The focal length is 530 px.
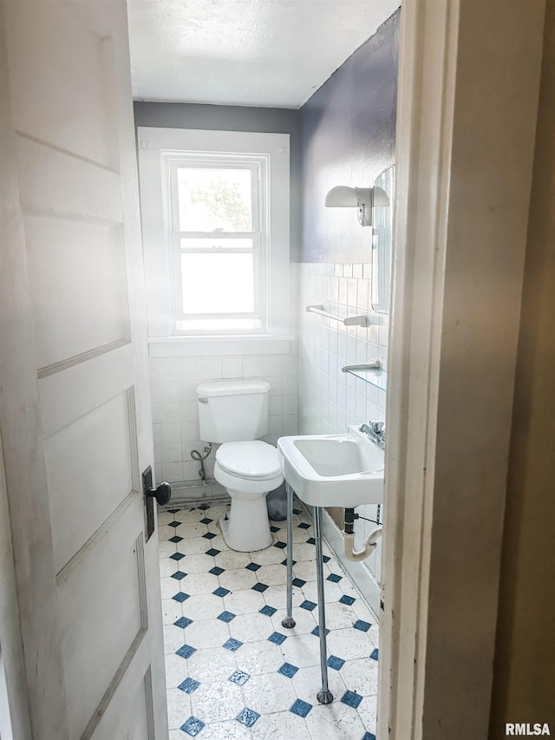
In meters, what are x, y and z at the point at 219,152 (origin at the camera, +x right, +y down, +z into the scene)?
(-0.33, -1.24, 3.01)

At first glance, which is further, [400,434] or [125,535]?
[125,535]

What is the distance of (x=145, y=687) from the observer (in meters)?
1.17

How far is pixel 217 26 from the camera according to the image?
1.96 meters

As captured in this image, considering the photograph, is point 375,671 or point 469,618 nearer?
point 469,618

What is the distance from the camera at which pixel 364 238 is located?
2.17m

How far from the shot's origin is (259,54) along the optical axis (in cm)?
224

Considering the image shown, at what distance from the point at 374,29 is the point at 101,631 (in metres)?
2.11

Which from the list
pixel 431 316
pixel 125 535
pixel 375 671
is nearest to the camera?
pixel 431 316

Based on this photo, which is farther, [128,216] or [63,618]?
[128,216]

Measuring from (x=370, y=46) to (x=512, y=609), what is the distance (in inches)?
80.8

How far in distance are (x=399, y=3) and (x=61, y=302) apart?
1.62 meters

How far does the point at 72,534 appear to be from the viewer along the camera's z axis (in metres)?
0.85

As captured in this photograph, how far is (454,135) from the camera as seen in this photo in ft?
1.79

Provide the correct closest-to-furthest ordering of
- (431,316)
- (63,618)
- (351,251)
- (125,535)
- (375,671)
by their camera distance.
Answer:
(431,316) → (63,618) → (125,535) → (375,671) → (351,251)

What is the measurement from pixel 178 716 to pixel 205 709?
0.30 ft

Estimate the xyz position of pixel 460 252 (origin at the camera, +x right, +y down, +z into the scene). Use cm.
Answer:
(20, -13, 56)

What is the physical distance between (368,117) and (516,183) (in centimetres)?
169

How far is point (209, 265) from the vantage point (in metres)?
3.23

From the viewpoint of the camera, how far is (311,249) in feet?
9.63

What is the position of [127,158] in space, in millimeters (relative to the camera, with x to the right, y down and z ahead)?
(-298, -422, 1054)

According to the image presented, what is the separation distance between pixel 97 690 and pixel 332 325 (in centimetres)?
196

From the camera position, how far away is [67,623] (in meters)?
0.82
